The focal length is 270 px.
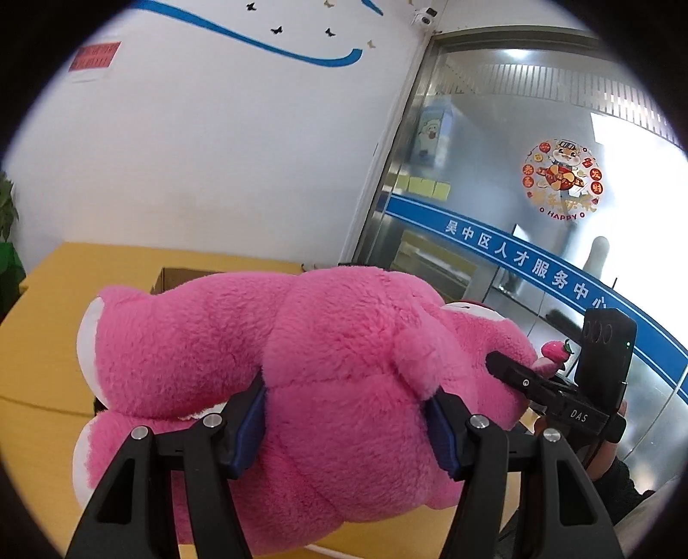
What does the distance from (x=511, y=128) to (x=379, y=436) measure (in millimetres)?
994

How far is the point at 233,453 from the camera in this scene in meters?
0.065

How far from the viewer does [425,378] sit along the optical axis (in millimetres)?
94

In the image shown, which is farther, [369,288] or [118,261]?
[118,261]

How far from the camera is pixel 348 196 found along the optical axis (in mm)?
1104

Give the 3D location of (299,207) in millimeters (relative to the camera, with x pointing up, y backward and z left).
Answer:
(360, -1020, 185)

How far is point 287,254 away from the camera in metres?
1.096

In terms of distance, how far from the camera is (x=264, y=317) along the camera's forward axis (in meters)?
0.114

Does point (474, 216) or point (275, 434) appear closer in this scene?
point (275, 434)

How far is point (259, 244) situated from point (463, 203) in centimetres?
79.7

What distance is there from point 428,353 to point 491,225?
2.728 ft

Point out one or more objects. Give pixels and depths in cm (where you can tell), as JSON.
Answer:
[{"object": "glass door", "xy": [537, 193]}, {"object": "big pink plush bear", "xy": [300, 352], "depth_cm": 9.8}, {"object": "open cardboard box", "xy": [171, 277], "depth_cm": 50.1}, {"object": "yellow table", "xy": [38, 336]}]

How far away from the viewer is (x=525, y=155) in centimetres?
61.0

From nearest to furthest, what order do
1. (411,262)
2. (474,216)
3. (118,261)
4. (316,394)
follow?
(316,394), (118,261), (474,216), (411,262)

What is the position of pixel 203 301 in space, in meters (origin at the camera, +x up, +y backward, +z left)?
(-0.003, -0.114, 0.068)

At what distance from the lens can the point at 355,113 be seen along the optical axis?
919 mm

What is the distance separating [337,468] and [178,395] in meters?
0.078

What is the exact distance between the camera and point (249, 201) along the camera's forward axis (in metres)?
0.907
